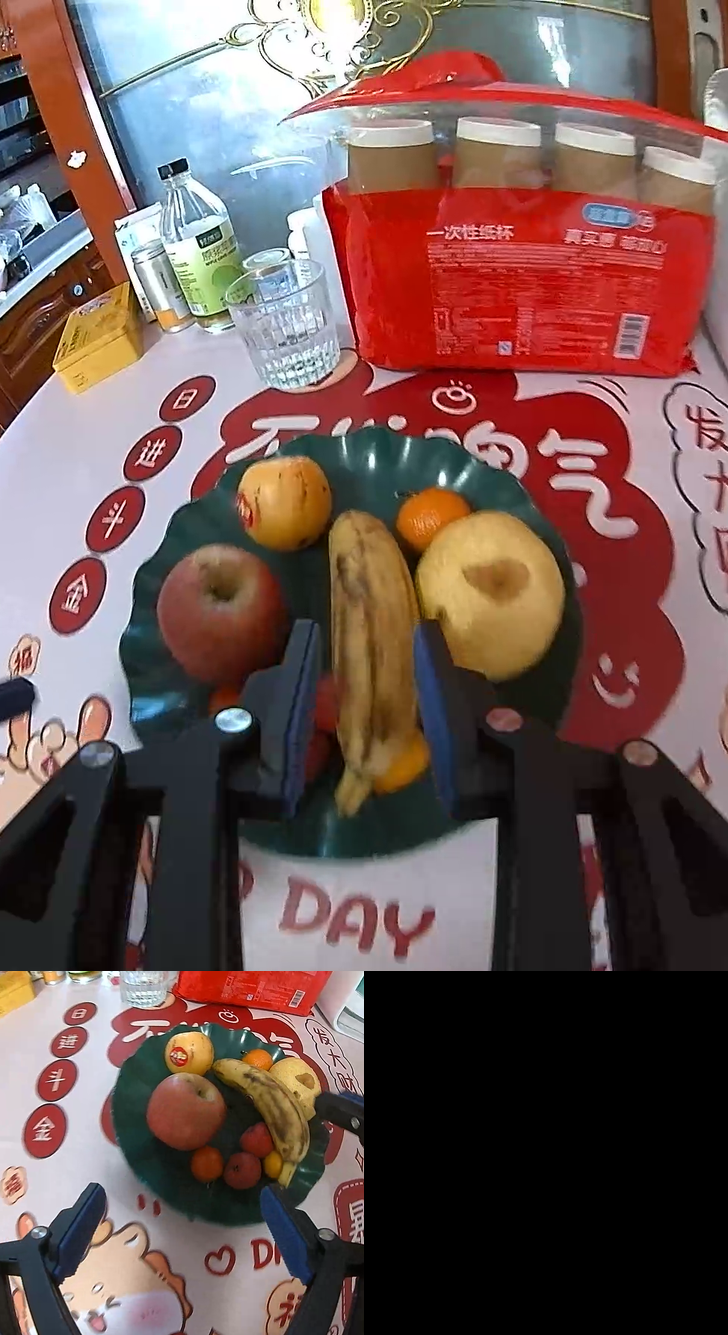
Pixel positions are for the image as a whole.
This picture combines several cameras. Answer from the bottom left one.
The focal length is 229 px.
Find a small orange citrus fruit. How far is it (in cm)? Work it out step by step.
Location: (206, 1164)
Endpoints: (198, 1148), (214, 1179)
Span in pixels = sqrt((214 - 198)^2 + (1179 - 1148)^2) = 35 px
Physical span ≈ 3.1 cm
Distance = focal length * physical span / span in pixels = 229 * 3.1 / 35 = 20.3 cm
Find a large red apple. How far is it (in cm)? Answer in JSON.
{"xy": [185, 1112], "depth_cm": 17.6}
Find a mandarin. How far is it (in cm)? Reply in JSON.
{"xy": [258, 1059], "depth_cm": 24.2}
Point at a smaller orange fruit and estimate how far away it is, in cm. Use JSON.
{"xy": [273, 1163], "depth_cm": 19.7}
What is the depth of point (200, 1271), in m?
0.173
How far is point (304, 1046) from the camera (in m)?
0.334
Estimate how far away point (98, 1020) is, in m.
0.298
